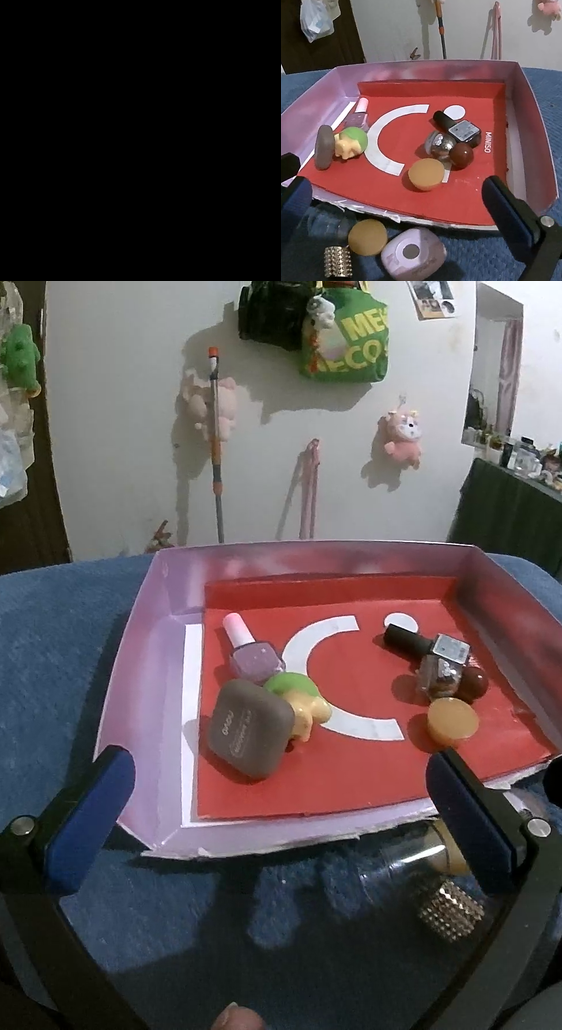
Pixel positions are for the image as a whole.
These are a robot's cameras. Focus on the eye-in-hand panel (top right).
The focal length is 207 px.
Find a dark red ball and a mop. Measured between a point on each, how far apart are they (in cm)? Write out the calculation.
Dark red ball: at (461, 156), depth ≈ 20.8 cm
Mop: at (438, 2), depth ≈ 111.2 cm
Gap across the image ≈ 78.1 cm
Depth gap = 111.2 - 20.8 = 90.4 cm
Distance = sqrt(gap across the image^2 + depth gap^2) = sqrt(78.1^2 + 90.4^2) = 119.5 cm
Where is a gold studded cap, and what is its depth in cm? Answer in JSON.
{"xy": [337, 261], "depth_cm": 14.1}
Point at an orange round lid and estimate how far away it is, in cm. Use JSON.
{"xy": [368, 237], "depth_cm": 16.2}
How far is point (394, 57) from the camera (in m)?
1.63
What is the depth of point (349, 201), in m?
0.21
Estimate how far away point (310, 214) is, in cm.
20.6
